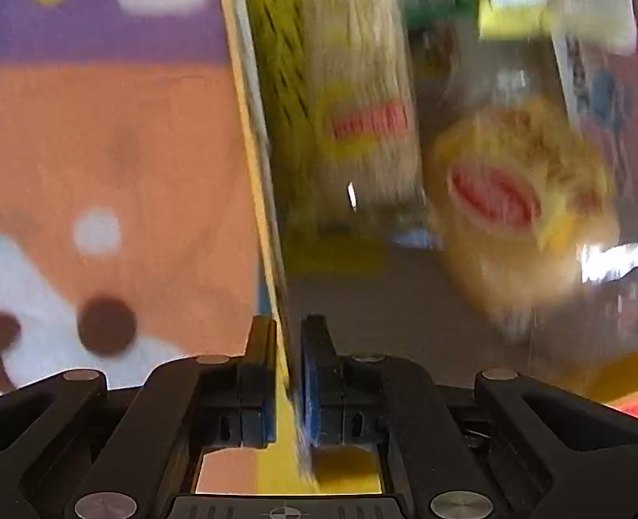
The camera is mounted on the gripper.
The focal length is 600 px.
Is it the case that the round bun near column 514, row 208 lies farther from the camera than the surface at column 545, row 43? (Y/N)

N

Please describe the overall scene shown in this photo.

A black gripper is positioned on either side of the thin upright edge of a container. Inside the container, on the right, are packaged items in clear wrapping with red labels, including a round golden one. On the left lies a colourful surface with orange, purple, white and brown areas.

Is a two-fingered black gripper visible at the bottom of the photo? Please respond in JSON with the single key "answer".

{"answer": "yes"}

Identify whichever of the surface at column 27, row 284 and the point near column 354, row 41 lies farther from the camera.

the surface at column 27, row 284

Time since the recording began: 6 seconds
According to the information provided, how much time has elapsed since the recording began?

6 seconds have elapsed since the recording began.

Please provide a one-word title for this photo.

Gripping

